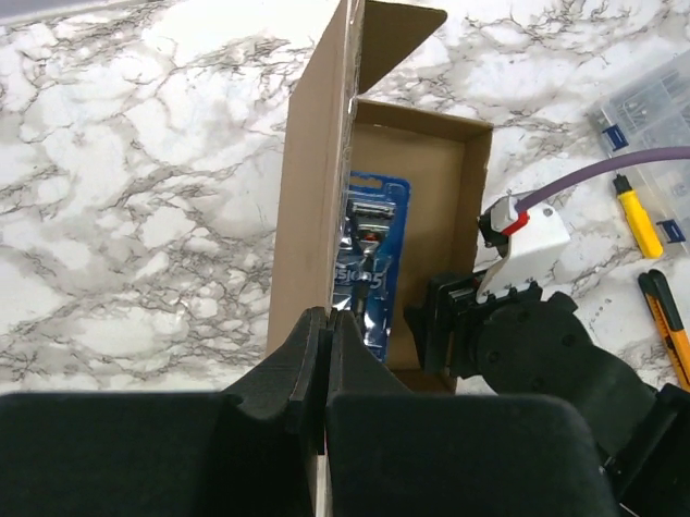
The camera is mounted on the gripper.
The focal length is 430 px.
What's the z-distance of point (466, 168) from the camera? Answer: roughly 0.441 m
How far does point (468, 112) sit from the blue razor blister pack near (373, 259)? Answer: roughly 0.211 m
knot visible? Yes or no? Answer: no
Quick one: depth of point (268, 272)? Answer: roughly 0.462 m
